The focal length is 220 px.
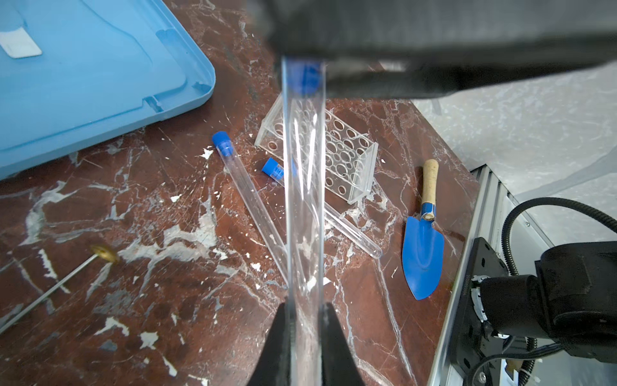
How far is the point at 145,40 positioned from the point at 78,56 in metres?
0.059

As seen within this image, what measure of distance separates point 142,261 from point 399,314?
0.817ft

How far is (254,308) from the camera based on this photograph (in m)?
0.178

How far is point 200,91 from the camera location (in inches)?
8.99

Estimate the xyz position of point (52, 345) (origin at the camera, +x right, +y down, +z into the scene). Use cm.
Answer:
(-14.8, 8.3, 12.5)

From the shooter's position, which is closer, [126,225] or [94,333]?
[94,333]

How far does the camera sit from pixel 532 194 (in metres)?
0.468

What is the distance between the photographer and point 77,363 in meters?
0.127

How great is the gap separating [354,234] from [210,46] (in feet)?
0.894

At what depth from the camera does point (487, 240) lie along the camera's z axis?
0.375 metres

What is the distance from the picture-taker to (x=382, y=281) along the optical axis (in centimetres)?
24.5

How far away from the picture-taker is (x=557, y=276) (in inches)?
8.51

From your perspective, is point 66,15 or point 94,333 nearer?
point 94,333

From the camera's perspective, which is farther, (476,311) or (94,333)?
(476,311)

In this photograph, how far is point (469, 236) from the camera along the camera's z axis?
1.167 ft

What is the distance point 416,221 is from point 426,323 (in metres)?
0.116

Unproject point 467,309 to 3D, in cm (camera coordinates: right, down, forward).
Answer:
(20.3, 13.9, 27.4)

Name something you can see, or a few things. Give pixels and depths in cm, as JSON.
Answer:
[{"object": "white-veined red-brown marble table", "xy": [134, 267], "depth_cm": 15.4}]
